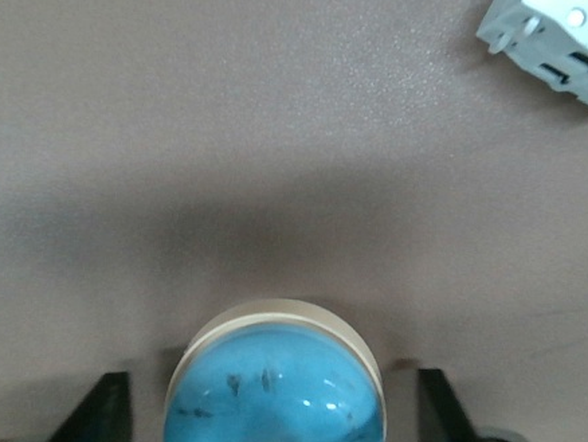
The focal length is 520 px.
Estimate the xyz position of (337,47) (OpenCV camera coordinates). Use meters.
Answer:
(0.012, -0.049, 0.145)

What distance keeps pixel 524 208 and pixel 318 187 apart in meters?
0.060

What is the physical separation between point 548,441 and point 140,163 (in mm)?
149

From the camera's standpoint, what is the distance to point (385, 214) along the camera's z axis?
15.1 cm

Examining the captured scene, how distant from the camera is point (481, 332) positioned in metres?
0.155

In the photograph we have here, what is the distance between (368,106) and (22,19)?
0.336 ft

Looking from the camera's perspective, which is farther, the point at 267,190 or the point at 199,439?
the point at 267,190

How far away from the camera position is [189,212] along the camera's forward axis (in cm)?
15.3

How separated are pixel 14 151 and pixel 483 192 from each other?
0.452 ft

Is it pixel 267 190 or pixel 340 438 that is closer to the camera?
pixel 340 438

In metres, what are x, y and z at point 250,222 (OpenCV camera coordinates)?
(-0.013, 0.000, 0.153)

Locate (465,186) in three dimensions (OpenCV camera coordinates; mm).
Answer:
(50, -10, 149)

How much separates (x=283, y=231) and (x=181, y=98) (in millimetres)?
48

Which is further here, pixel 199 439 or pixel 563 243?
pixel 563 243

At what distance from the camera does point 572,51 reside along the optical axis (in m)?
0.115

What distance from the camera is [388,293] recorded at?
0.506 feet

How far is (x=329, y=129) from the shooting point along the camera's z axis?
14.8 centimetres

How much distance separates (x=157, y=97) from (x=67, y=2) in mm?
37

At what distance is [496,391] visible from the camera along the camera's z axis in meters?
0.157

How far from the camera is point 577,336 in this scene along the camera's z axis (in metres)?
0.154

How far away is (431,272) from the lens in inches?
6.02
